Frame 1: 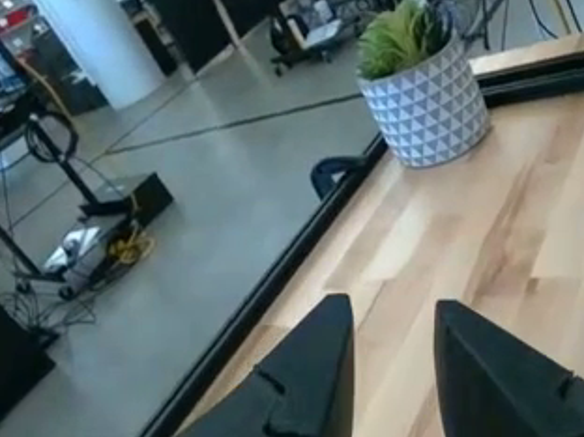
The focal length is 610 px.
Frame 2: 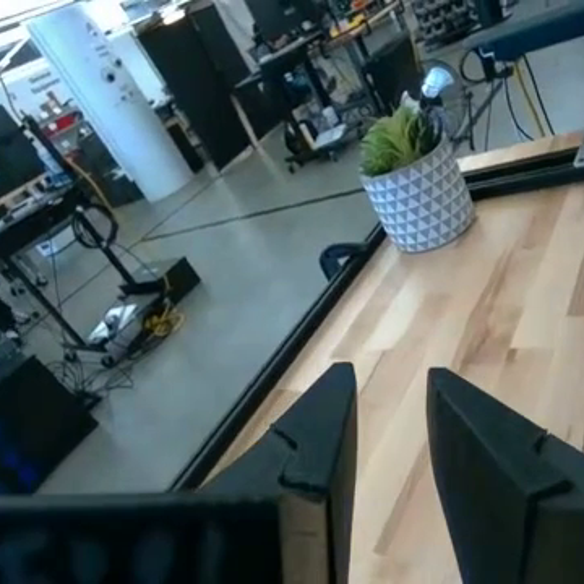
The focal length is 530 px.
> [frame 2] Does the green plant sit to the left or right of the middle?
right
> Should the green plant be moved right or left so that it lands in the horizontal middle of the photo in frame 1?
left
